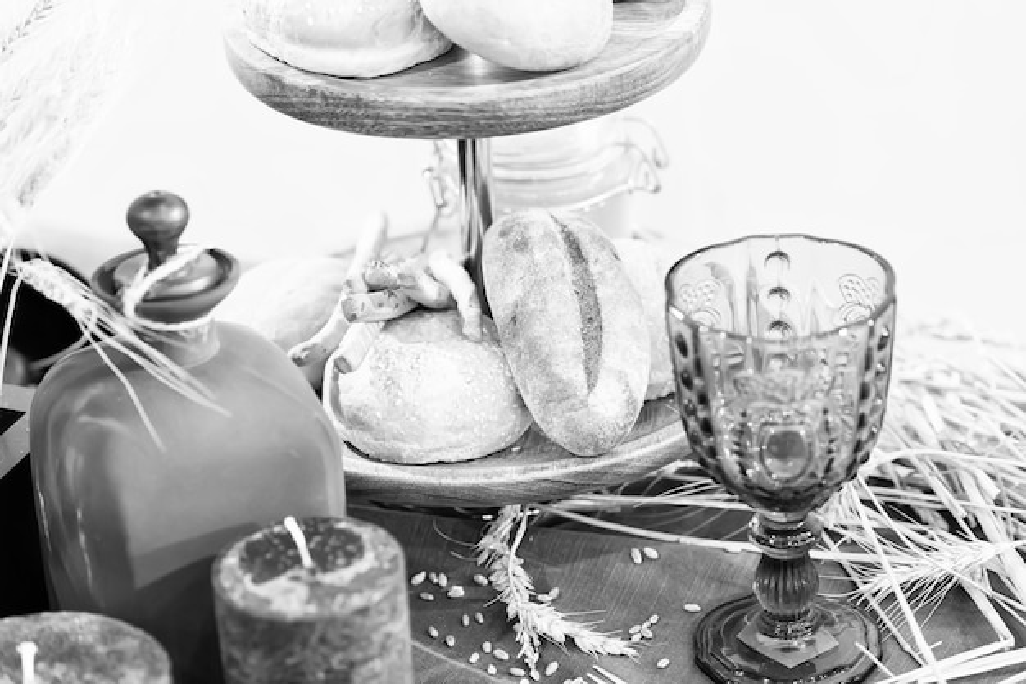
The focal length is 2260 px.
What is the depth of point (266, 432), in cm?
101.9
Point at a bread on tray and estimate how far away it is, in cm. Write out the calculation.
Location: (567, 328)
Edge pixels: (528, 210), (610, 446)
Size in pixels = sqrt((610 - 528)^2 + (446 - 210)^2) = 250 px
Real size: about 12.9 cm
Distance = focal length * real size / size in pixels = 2260 * 12.9 / 250 = 116.6 cm
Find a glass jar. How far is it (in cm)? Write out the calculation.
Location: (566, 171)
Edge pixels: (428, 177), (667, 163)
Size in pixels = sqrt((667 - 428)^2 + (177 - 163)^2) = 239 px
Real size: about 15.0 cm
Distance = focal length * real size / size in pixels = 2260 * 15.0 / 239 = 141.8 cm
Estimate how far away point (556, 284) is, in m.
1.178
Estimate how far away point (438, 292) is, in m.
1.198
